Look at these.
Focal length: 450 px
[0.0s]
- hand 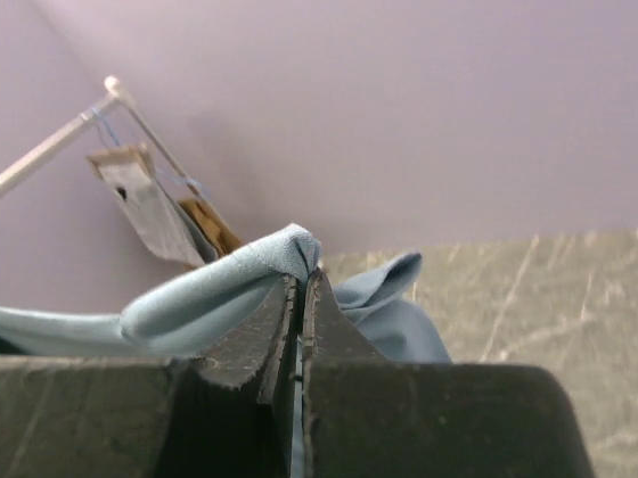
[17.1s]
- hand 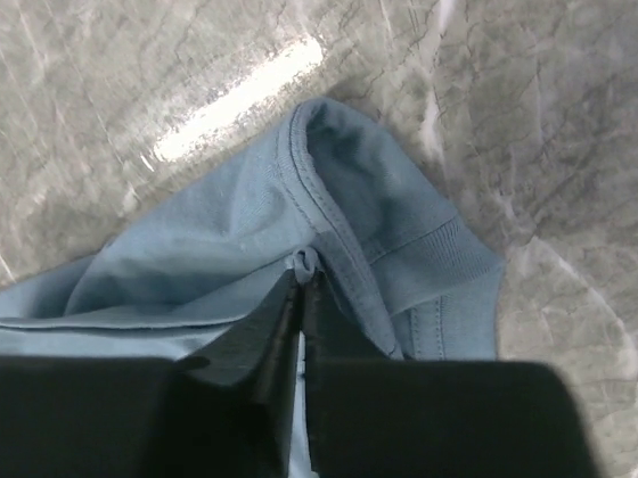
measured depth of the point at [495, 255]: 148 millimeters
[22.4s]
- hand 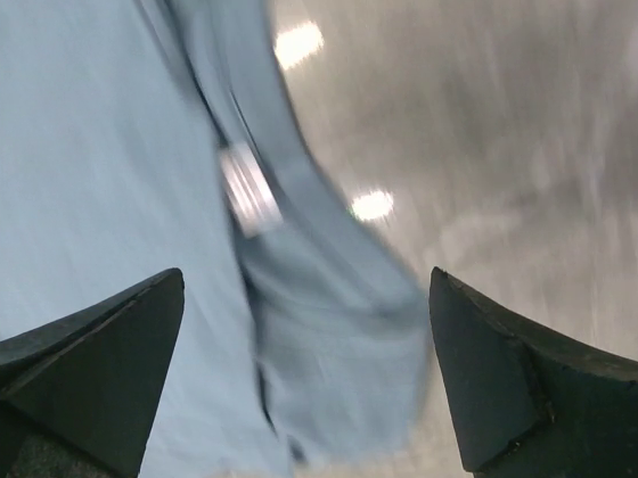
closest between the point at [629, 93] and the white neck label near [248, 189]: the point at [629, 93]
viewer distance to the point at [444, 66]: 146 millimeters
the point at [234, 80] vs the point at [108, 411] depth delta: 67 millimeters
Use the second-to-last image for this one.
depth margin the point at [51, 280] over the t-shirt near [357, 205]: 64 millimeters
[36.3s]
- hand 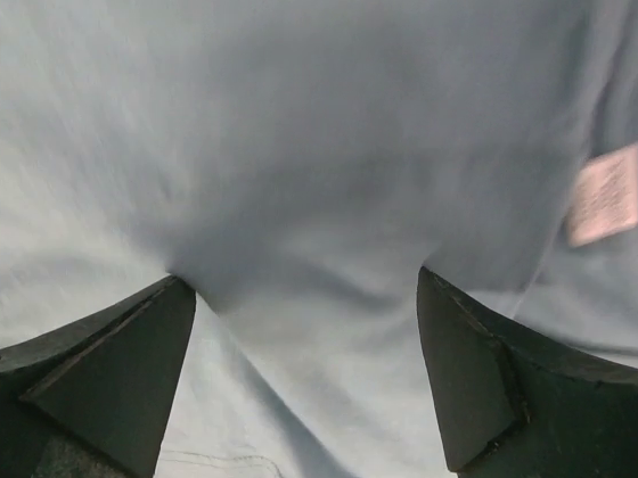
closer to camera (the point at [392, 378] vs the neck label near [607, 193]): the neck label near [607, 193]
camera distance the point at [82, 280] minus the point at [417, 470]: -52 millimeters
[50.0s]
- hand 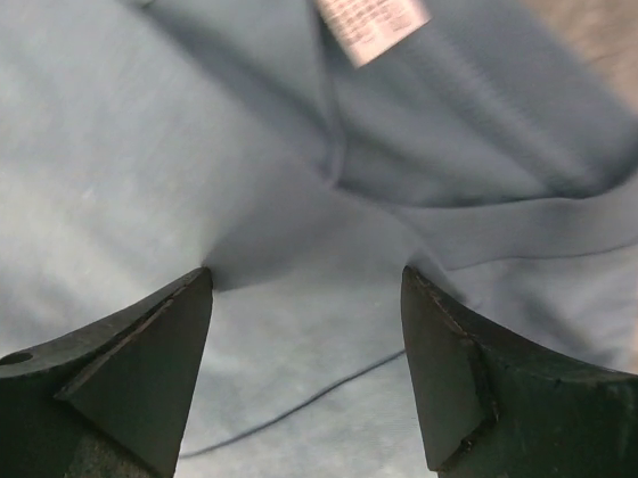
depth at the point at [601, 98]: 125 millimeters
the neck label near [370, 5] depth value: 121 millimeters
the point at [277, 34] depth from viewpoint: 127 millimeters
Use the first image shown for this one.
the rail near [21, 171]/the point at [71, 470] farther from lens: the rail near [21, 171]
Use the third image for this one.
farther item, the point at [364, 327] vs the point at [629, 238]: the point at [364, 327]
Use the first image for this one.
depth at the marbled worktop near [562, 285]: 751 millimeters
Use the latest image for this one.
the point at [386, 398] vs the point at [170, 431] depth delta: 68 millimeters
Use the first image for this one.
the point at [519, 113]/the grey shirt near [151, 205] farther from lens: the grey shirt near [151, 205]
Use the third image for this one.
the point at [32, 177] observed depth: 216 millimeters
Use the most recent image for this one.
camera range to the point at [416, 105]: 132 millimeters
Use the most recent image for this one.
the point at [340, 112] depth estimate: 135 millimeters
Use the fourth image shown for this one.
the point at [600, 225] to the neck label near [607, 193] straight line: 11 millimeters
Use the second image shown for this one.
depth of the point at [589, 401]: 166 millimeters
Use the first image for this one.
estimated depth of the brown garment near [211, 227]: 833 millimeters
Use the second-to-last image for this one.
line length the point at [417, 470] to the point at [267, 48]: 200 millimeters
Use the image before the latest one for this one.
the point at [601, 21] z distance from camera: 111 millimeters
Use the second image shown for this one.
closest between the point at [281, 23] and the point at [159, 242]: the point at [281, 23]
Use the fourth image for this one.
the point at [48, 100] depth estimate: 130 millimeters
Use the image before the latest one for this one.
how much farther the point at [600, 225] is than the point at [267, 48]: 22 millimeters
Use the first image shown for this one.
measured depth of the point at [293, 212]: 1071 millimeters
